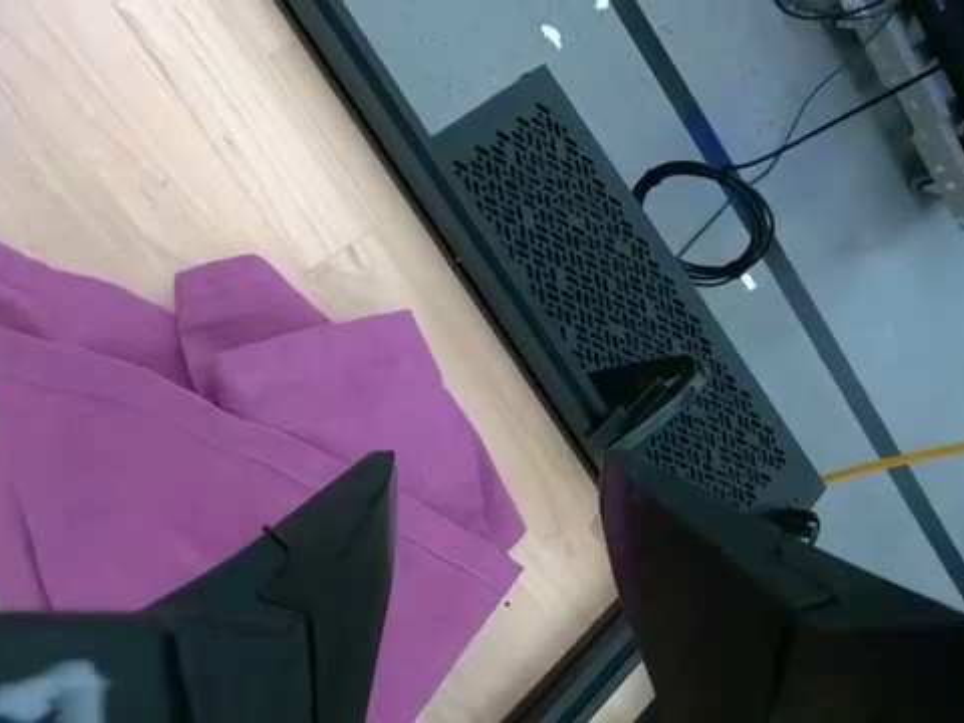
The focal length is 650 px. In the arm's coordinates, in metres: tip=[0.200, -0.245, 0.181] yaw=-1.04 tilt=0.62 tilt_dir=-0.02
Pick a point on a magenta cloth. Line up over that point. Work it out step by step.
Magenta cloth: pixel (183, 418)
Where the gripper would land: (308, 471)
Offset right in the image ≈ -0.052 m
Offset up in the image ≈ 0.019 m
Image right, in the arm's axes = (cos(yaw), sin(yaw)) = (cos(-1.04), sin(-1.04)) = (0.506, -0.862)
Image up, in the arm's axes = (-sin(yaw), cos(yaw)) = (0.862, 0.506)
Move = offset right × image right + offset up × image up = -0.052 × (0.506, -0.862) + 0.019 × (0.862, 0.506) = (-0.010, 0.054) m
Goal = tip + move = (0.200, -0.245) + (-0.010, 0.054) = (0.190, -0.191) m
Distance to move = √((-0.010)² + 0.054²) = 0.055 m
Lined up before moving (within 0.02 m)? 0.055 ≥ 0.02, so no
